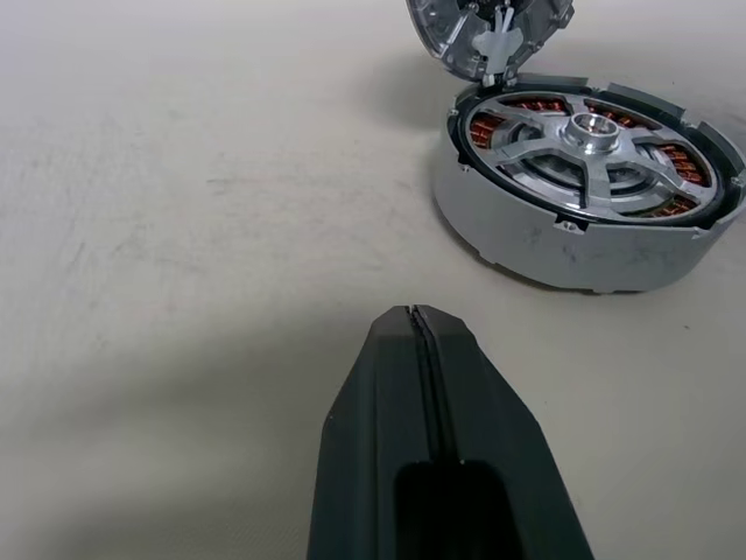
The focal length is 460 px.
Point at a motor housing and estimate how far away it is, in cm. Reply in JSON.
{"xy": [548, 250], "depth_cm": 12.8}
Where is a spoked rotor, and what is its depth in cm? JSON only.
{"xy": [589, 131], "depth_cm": 14.4}
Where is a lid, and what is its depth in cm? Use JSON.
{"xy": [490, 28], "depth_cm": 16.4}
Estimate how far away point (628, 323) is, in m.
0.131
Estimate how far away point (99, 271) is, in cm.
13.6
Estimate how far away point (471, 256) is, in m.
0.146
